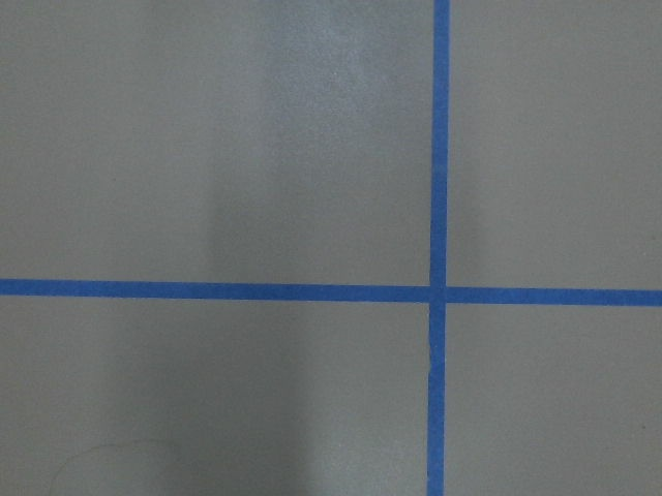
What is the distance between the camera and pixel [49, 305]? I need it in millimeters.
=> 295
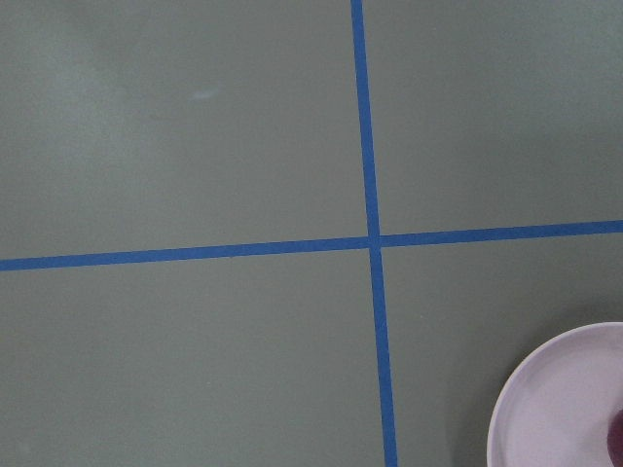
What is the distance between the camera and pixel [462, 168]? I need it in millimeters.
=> 384
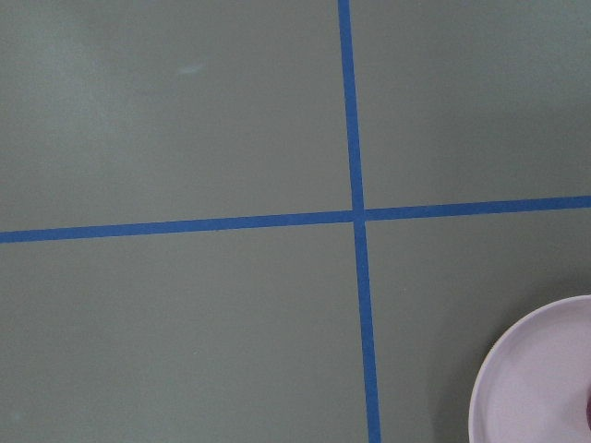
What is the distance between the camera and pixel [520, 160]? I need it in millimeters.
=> 363
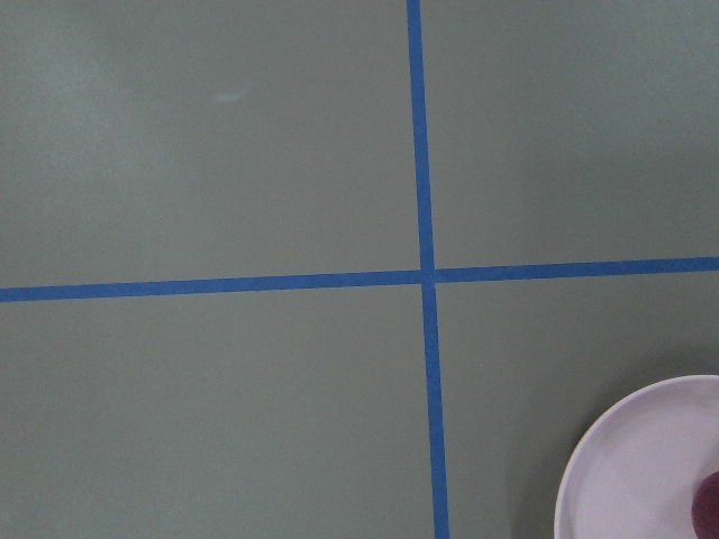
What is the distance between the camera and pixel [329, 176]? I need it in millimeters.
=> 383
